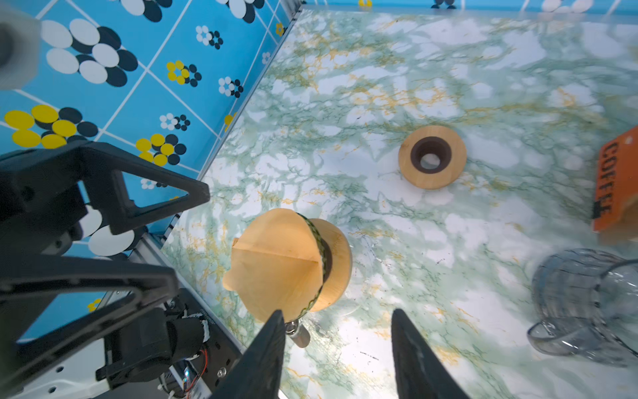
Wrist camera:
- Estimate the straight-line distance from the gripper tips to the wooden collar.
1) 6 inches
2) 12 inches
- 1) 6 inches
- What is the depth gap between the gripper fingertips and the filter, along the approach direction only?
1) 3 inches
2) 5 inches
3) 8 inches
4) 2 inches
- 2) 5 inches
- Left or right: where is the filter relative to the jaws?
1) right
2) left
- 2) left
